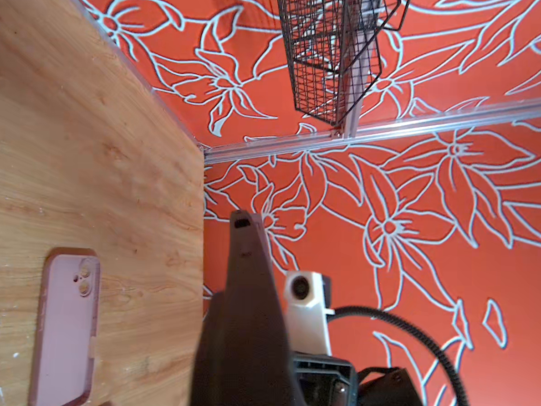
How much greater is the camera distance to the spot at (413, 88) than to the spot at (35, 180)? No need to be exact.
38 cm

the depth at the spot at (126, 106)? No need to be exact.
47 cm

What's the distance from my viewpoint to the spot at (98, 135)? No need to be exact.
40 cm

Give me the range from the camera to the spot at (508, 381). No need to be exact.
67 cm

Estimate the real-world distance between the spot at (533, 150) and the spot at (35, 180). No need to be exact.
98 cm

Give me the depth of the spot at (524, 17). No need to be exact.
52 cm

